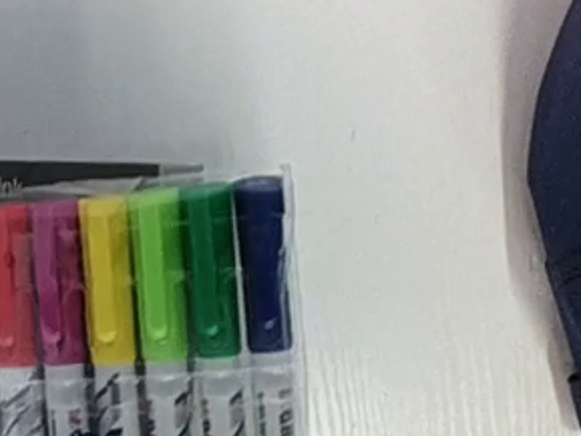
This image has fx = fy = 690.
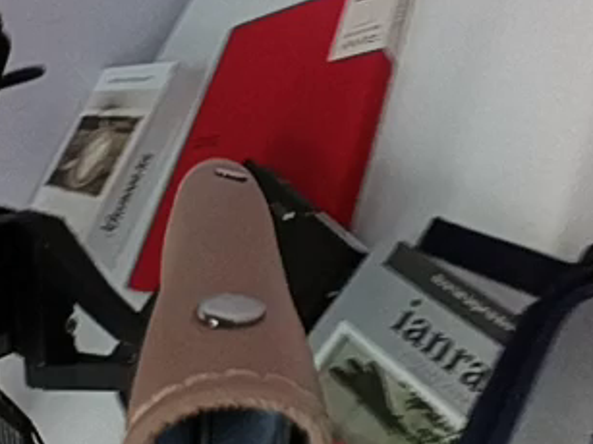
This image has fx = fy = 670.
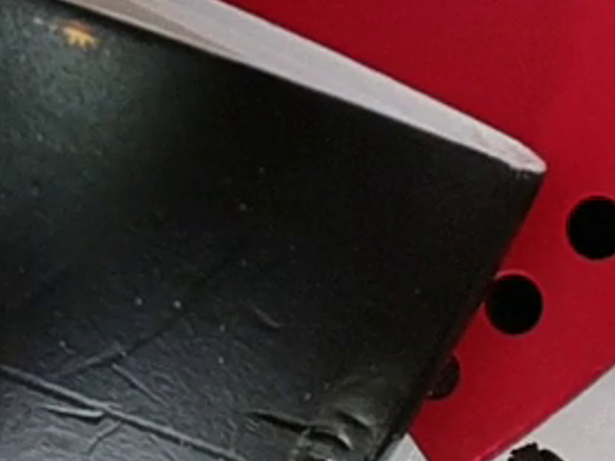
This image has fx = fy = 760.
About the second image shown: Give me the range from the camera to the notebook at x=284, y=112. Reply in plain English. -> Approximately 55.6 centimetres.
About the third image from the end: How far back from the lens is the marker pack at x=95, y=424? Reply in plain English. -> 15.1 centimetres or so.
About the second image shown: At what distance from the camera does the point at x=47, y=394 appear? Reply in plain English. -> Depth: 60.2 centimetres.
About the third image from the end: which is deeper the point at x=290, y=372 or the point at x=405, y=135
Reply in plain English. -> The point at x=405, y=135, it's more distant.
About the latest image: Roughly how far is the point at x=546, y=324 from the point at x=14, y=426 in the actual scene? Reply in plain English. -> Just about 6.8 centimetres.
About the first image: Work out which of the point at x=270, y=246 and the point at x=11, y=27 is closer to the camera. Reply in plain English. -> The point at x=270, y=246 is nearer.
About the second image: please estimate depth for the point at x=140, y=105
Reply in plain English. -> Around 65.5 centimetres.
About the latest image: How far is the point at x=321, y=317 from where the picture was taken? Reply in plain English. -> About 8.1 centimetres from the camera.
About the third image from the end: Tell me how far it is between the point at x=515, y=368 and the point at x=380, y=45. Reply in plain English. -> Around 11.9 centimetres, point to point.
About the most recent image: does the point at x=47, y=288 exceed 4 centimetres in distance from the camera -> yep
